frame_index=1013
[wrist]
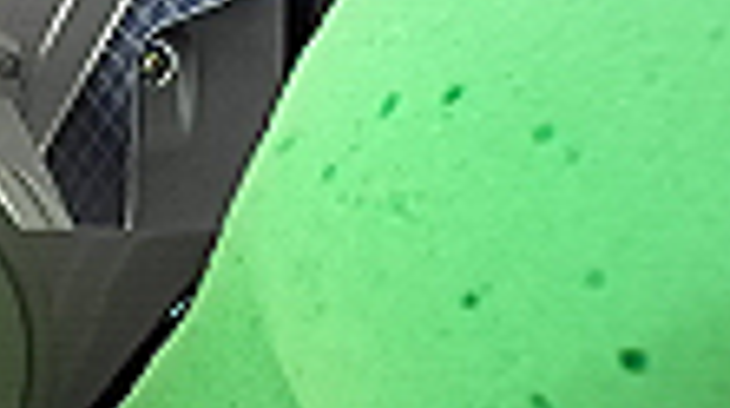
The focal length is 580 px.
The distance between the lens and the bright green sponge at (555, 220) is 6.4 cm.
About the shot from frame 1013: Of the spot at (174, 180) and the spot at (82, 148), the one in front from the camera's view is the spot at (174, 180).
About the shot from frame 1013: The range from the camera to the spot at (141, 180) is 66.7 cm.
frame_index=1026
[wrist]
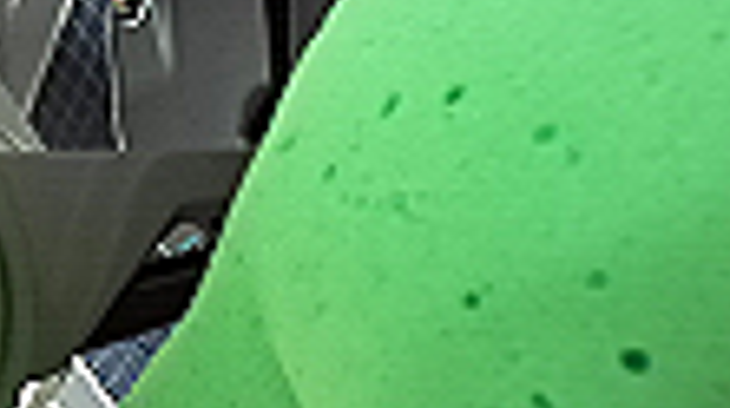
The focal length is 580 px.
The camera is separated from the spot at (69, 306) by 19.2 cm.
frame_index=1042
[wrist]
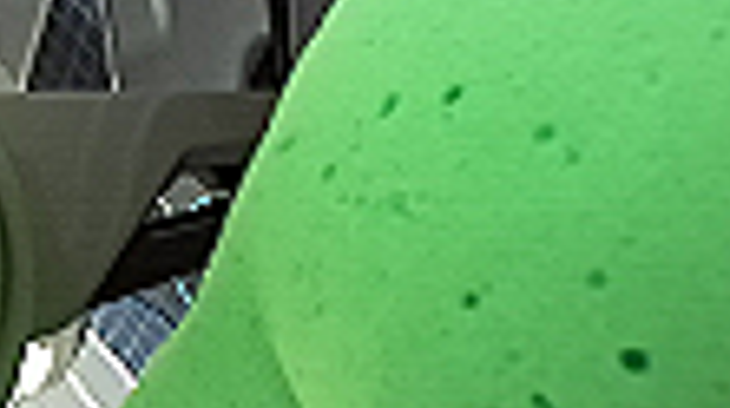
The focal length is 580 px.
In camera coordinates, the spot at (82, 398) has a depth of 102.2 cm.
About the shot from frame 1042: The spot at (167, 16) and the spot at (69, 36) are 49.8 cm apart.
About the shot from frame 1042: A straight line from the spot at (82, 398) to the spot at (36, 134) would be 103.2 cm long.
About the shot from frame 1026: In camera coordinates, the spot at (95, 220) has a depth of 20.2 cm.
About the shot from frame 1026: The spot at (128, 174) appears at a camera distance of 21.5 cm.
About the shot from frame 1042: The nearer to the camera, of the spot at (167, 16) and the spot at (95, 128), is the spot at (95, 128).
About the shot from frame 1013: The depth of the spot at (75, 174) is 105.7 cm.
